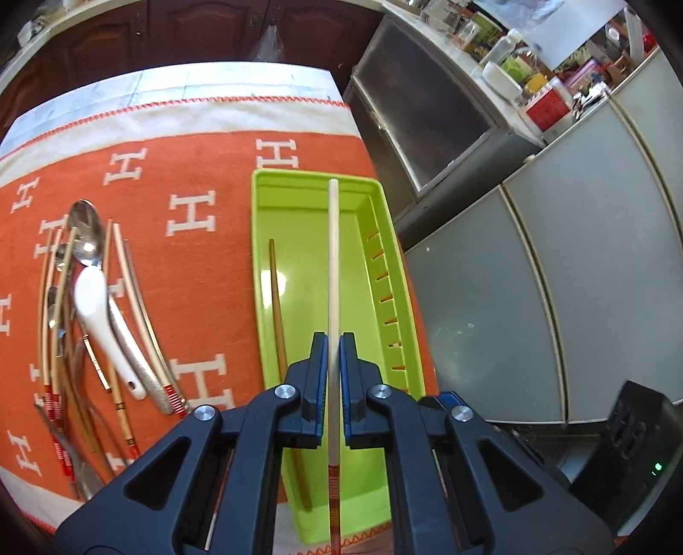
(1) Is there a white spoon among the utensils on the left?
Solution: Yes, a white spoon is lying among the utensils on the left.
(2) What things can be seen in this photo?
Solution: There are chopsticks, spoons, a green tray, a patterned orange cloth, cabinets, a cluttered counter and a dark gripper.
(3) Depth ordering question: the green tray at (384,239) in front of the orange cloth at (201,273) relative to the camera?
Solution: no
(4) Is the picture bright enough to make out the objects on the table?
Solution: Yes, the scene is well lit and the objects on the table are easy to make out.
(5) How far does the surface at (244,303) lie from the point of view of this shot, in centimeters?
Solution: ~20.5 cm
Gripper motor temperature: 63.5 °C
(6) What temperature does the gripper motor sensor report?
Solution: 63.5 °C
